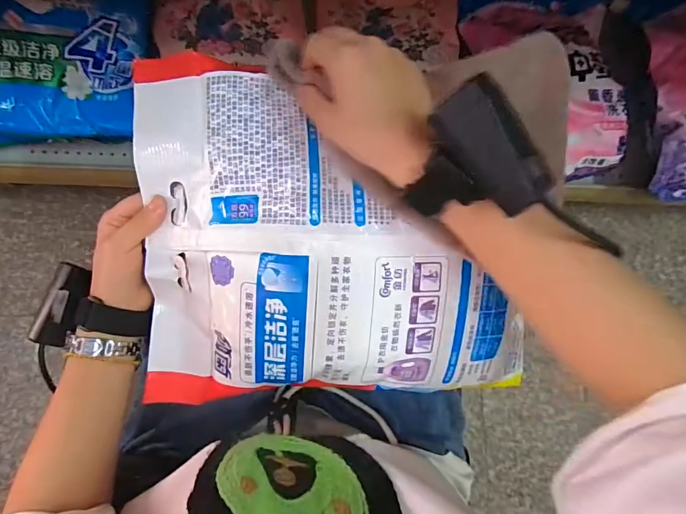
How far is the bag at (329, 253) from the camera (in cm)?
32.7
